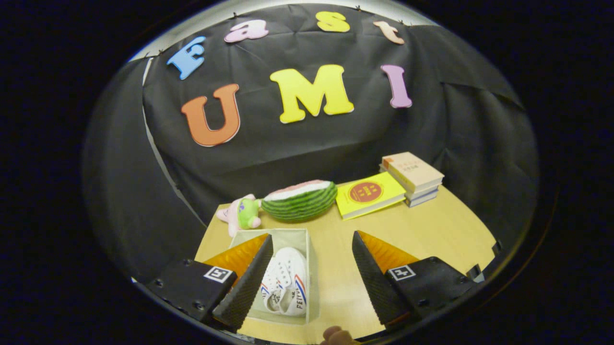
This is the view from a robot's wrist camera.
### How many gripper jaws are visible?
There are two gripper jaws visible.

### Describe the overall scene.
A two-jawed gripper reaches over a light wooden table in front of a black cloth backdrop with colorful letters on it. On the table are a box with white footwear inside, a pink and green soft toy, a watermelon-like object and some books. The view is through a round wide-angle lens with dark edges.

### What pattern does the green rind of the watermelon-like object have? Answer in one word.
Striped

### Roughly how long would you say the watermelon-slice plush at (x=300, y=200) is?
That's around 27.5 cm.

